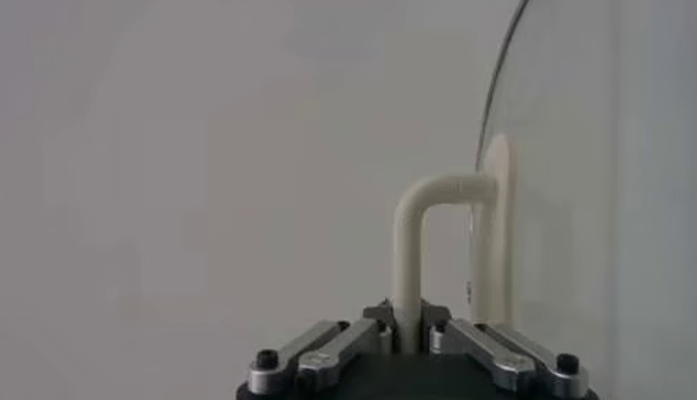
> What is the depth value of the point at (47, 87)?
68.4 centimetres.
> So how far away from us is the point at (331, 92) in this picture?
63.2 centimetres.
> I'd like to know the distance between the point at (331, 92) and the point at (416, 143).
13.6 centimetres.
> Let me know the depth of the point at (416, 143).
61.4 centimetres.
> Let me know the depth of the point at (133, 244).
66.0 centimetres.
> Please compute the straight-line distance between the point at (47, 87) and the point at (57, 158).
10.2 centimetres.
